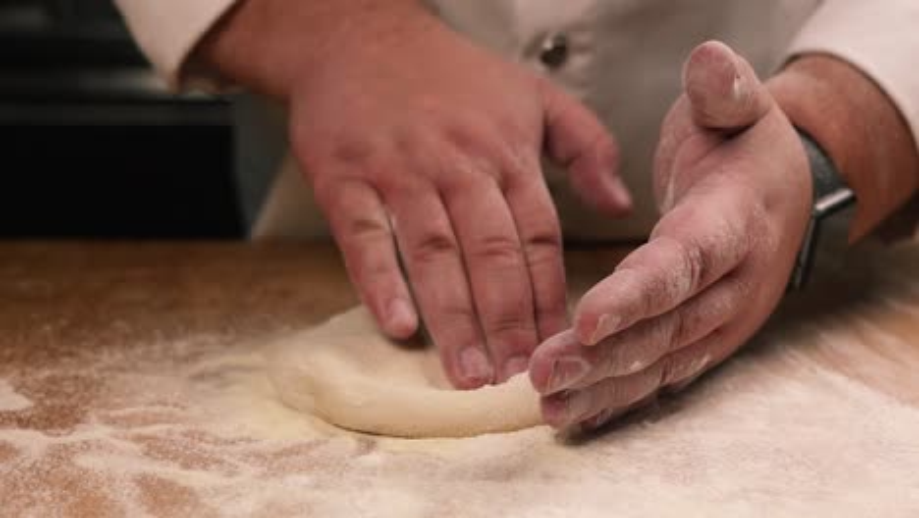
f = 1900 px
### What depth does the camera see the black wristwatch strap at? Tell me briefly.
Around 691mm.

